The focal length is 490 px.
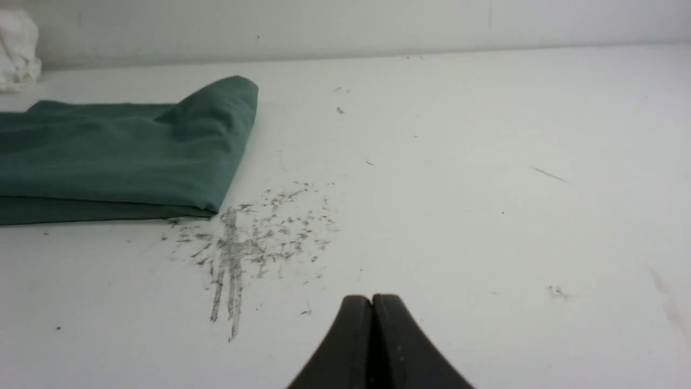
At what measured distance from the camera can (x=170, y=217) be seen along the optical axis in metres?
0.407

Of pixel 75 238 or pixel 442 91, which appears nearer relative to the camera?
pixel 75 238

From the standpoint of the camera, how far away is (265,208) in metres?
0.412

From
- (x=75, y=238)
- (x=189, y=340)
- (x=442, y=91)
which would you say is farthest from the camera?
(x=442, y=91)

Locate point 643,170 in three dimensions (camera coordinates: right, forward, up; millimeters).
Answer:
(255, 437, 29)

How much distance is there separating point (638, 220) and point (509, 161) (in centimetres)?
12.3

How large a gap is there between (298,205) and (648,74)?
0.487 meters

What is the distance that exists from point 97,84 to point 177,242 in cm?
45.5

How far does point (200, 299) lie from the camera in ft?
1.069

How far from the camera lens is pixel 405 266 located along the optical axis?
344 mm

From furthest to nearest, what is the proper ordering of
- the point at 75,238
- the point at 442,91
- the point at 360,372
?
the point at 442,91 > the point at 75,238 > the point at 360,372

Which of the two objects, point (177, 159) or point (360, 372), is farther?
point (177, 159)

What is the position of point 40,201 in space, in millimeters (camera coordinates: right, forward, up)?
(-267, 416, 1)

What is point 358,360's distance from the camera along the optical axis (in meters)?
0.085

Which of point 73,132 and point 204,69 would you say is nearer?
point 73,132

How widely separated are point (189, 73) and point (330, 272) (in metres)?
0.506

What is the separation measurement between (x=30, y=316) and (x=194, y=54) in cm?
54.1

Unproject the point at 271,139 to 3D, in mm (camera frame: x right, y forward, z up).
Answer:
(-91, 525, 69)

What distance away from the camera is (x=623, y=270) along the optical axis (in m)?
0.333

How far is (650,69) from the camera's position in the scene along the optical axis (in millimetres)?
626

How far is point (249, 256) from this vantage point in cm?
36.1

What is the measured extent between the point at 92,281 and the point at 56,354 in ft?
0.211

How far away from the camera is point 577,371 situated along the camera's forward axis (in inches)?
10.55
